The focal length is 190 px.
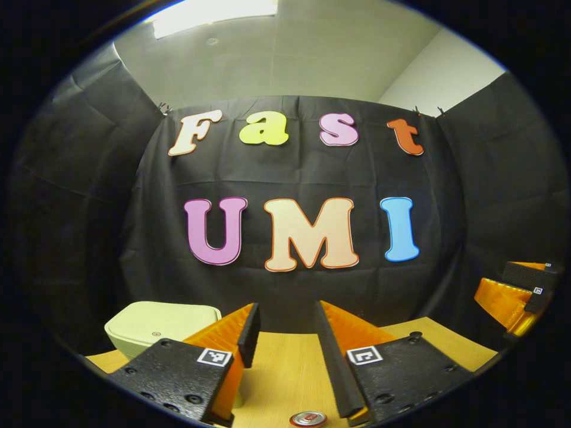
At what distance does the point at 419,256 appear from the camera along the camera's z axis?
0.614 metres

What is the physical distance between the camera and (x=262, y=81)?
1570 millimetres

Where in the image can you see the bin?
(160, 330)

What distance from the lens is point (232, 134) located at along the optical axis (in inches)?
30.58

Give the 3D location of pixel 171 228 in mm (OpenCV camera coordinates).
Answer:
(-501, 71, 729)

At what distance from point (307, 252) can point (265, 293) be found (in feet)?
0.782

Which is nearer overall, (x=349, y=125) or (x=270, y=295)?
(x=270, y=295)

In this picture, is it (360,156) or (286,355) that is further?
(360,156)

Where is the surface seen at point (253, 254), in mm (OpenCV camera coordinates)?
(-117, 167, 674)

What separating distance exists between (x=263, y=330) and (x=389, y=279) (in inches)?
21.73

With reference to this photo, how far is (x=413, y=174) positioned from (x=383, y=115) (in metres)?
0.388

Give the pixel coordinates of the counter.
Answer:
[288, 368]

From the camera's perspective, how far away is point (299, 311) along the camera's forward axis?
0.631 meters

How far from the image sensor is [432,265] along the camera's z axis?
58.7 centimetres

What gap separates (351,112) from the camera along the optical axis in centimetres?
77.2

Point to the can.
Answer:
(307, 419)

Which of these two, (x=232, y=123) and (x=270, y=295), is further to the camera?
(x=232, y=123)

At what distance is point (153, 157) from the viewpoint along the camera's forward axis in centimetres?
77.6

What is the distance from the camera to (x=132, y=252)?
67.2 cm

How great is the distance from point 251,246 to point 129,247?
62.3cm
